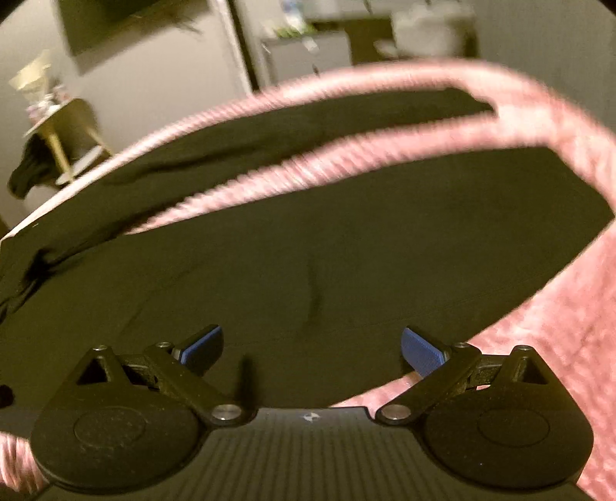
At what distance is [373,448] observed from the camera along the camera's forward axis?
4.6 cm

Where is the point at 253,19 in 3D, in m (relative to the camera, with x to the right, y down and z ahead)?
(-0.320, -1.336, 1.149)

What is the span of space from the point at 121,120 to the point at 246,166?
182.2cm

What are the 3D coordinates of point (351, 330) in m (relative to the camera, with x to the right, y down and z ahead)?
(0.026, 0.045, 0.179)

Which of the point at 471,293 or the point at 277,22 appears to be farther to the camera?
the point at 277,22

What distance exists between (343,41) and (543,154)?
4.199 ft

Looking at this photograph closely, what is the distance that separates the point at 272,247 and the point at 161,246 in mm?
116

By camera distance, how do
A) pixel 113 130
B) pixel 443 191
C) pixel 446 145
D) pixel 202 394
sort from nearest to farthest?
pixel 202 394 < pixel 443 191 < pixel 446 145 < pixel 113 130

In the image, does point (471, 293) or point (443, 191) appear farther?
point (443, 191)

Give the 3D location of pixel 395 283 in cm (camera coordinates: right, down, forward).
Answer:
(5.8, 1.6, 19.3)

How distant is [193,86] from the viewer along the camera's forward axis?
1.45 meters

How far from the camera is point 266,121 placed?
1.114ft

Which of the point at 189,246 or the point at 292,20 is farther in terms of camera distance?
the point at 292,20

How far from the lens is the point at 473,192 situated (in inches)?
8.87

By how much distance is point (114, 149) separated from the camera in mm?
1529

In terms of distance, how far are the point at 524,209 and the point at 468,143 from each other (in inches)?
4.27

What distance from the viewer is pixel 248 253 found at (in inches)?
9.08

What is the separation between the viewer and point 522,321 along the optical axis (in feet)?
0.48

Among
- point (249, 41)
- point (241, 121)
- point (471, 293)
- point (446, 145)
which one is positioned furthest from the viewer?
point (249, 41)

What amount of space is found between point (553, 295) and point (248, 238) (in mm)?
246

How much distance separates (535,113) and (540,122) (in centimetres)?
3.6

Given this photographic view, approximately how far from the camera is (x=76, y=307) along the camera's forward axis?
0.743 feet

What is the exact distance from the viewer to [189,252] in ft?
0.79
